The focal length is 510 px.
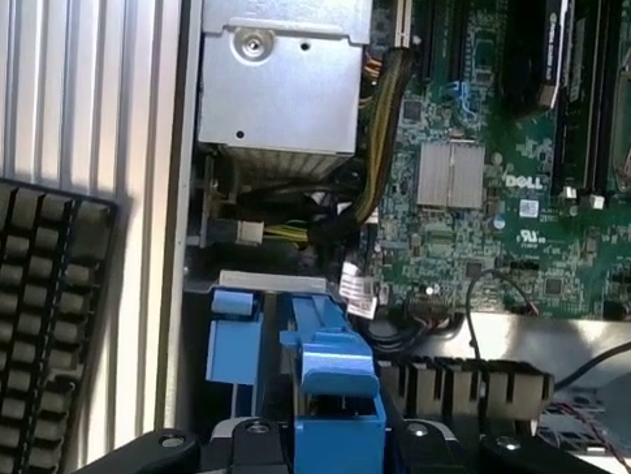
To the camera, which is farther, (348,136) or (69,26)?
(69,26)

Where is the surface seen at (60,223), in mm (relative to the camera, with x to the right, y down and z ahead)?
(-169, -9, 329)

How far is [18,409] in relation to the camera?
0.325 metres

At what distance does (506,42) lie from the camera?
0.343 m

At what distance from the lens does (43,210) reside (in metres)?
0.324

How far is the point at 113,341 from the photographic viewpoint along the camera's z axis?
366 millimetres

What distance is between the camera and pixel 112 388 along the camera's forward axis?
1.204 feet

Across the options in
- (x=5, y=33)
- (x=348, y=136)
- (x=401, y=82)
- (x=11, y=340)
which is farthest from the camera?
(x=5, y=33)

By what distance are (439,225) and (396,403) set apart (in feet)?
0.432

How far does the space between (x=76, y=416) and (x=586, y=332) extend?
1.223 feet

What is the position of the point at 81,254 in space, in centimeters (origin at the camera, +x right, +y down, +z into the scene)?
(-15.7, 1.2, 33.5)

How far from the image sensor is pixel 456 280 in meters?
0.364

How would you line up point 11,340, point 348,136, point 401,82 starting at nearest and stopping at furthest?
point 348,136 → point 401,82 → point 11,340

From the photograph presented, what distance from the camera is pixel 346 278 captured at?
0.970 ft

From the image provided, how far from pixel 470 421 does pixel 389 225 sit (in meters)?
0.134

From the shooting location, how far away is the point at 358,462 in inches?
4.62

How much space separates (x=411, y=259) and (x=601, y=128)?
16.1 centimetres

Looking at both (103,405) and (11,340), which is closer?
(11,340)

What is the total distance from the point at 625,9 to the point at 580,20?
0.048m

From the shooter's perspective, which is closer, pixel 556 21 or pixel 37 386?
pixel 556 21

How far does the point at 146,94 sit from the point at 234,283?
21.4 centimetres

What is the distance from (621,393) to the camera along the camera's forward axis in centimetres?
32.6

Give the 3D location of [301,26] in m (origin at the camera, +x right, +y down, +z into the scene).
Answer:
(-0.006, -0.083, 0.201)
